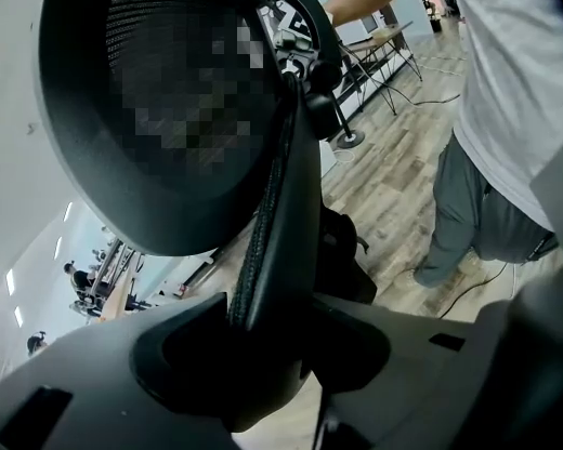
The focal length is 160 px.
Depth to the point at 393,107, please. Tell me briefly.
I'd say 168 centimeters.
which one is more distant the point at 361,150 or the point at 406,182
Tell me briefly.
My answer is the point at 361,150.
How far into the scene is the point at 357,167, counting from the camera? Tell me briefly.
173 centimeters.
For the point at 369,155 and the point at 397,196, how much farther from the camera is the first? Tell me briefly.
Depth difference is 40 centimeters.
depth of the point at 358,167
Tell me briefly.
I'd estimate 172 centimeters.
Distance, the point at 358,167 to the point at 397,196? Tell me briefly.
Straight line: 59 centimeters.
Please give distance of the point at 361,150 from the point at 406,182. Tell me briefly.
Somewhere around 74 centimeters.
